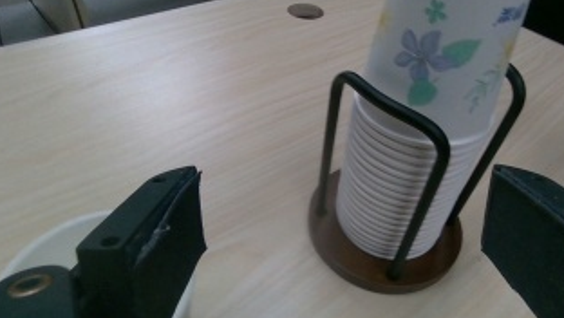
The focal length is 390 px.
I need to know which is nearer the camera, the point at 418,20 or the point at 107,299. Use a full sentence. Of the point at 418,20 and the point at 107,299, nearest the camera position is the point at 107,299.
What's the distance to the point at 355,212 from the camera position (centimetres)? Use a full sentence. The image puts the point at 355,212 at a depth of 23.8 cm.
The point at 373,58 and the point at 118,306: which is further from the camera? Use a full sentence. Looking at the point at 373,58 and the point at 118,306, the one further back is the point at 373,58.
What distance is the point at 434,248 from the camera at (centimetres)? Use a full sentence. From where the picture was taken, the point at 434,248 is about 25.4 cm away.
